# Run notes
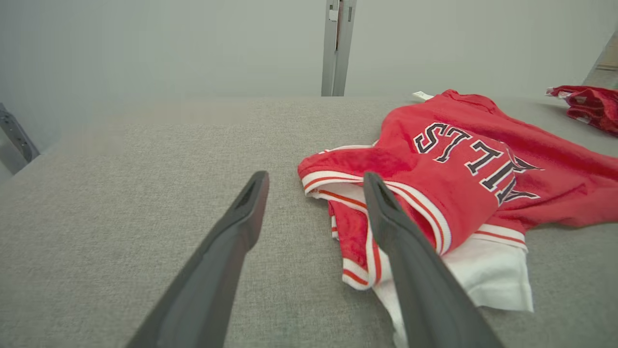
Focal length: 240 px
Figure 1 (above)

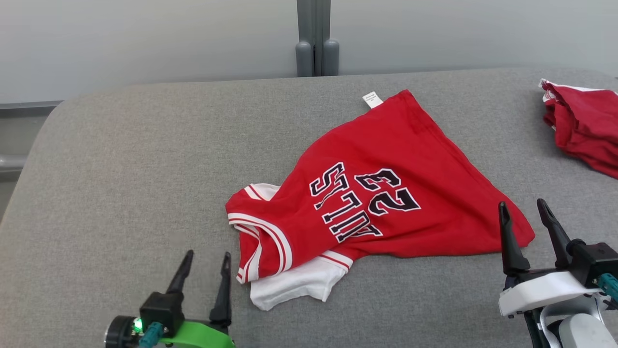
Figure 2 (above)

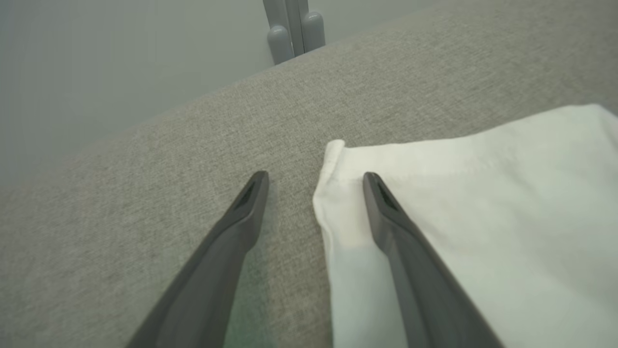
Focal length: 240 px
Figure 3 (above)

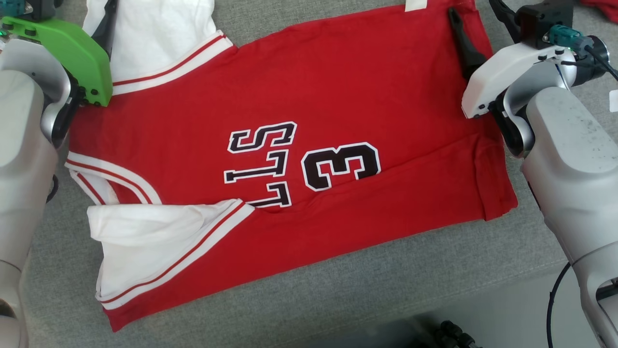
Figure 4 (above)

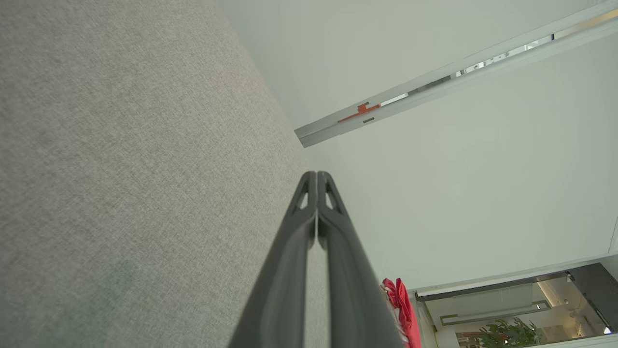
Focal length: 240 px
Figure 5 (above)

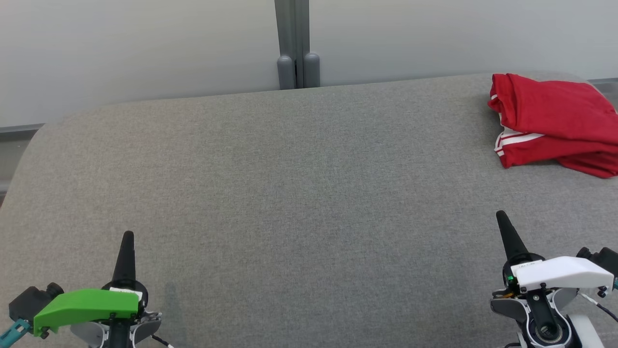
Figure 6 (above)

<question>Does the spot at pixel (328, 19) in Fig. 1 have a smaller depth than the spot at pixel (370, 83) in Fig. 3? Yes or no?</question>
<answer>No</answer>
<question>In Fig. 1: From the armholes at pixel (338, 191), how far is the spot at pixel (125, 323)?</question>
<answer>18 cm</answer>
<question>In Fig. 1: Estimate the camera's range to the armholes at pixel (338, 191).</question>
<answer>21 cm</answer>
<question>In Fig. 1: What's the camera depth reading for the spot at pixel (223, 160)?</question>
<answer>27 cm</answer>
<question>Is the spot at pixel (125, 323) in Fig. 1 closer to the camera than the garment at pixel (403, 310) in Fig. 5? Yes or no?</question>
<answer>Yes</answer>
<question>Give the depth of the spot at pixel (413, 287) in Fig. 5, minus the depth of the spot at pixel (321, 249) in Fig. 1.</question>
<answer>100 cm</answer>
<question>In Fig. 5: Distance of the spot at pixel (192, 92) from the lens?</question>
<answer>23 cm</answer>
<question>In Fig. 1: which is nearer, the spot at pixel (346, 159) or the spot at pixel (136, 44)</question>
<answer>The spot at pixel (346, 159)</answer>
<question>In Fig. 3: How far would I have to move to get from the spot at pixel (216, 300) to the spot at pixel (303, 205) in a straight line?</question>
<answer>5 cm</answer>
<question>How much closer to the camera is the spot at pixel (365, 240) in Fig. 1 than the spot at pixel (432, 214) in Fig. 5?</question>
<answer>75 cm</answer>
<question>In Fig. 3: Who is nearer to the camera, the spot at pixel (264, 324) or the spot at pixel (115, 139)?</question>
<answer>The spot at pixel (264, 324)</answer>
